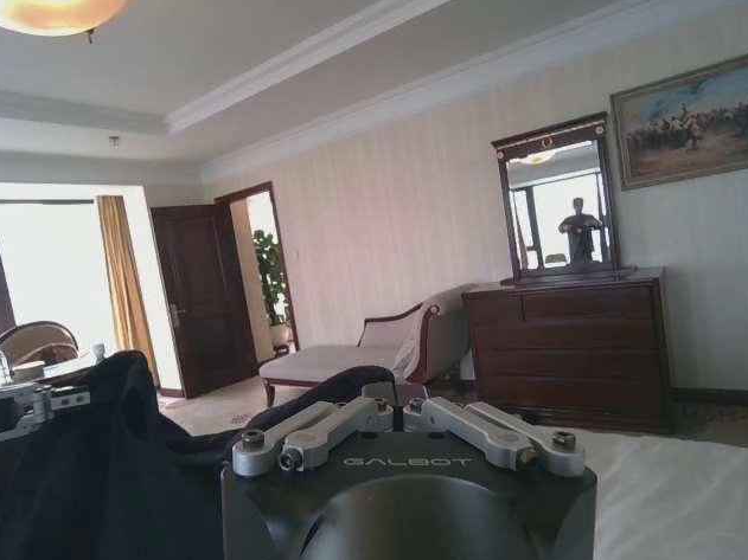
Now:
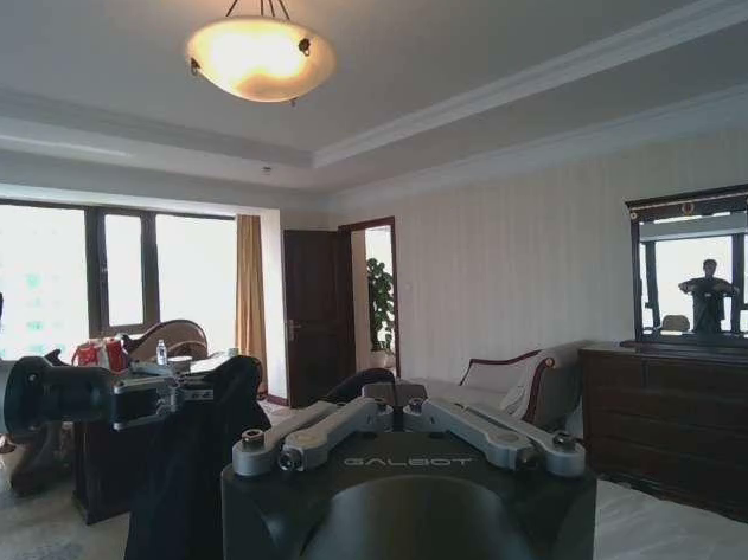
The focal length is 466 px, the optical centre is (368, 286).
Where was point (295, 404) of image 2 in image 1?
[191, 394]
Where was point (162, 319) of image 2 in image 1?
[17, 323]
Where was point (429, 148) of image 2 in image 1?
[293, 102]
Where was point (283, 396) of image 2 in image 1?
[177, 387]
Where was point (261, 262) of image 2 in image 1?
[132, 246]
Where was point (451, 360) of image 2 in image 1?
[346, 323]
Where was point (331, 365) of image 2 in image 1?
[226, 347]
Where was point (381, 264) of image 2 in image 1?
[269, 235]
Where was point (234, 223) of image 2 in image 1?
[93, 206]
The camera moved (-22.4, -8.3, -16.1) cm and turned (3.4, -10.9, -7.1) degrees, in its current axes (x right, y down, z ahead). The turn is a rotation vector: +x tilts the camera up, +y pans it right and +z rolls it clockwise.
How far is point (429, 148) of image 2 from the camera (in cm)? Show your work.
Match in image 1: (293, 102)
Lens distortion: small
With the camera's turn undone = (293, 102) rotated by (-3.4, 10.9, 7.1) degrees = (404, 132)
Parallax in x = 404 − 429 = -25 px
Pixels from centre = 404 − 368 = 36 px
Depth = (focal length × move right − pixels from centre × move ahead) / parallax = (466 × (-22.4) − 36 × (-16.1)) / (-25) = (-10438.4 − (-579.6)) / (-25) = -9858.8 / (-25) = 394.4 cm
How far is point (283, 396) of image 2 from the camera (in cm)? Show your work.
Match in image 1: (177, 387)
Lens distortion: small
With the camera's turn undone = (177, 387) rotated by (-3.4, 10.9, 7.1) degrees = (260, 391)
Parallax in x = 260 − 283 = -23 px
Pixels from centre = 260 − 368 = -108 px
Depth = (focal length × move right − pixels from centre × move ahead) / parallax = (466 × (-22.4) − (-108) × (-16.1)) / (-23) = (-10438.4 − 1738.8) / (-23) = -12177.2 / (-23) = 529.4 cm
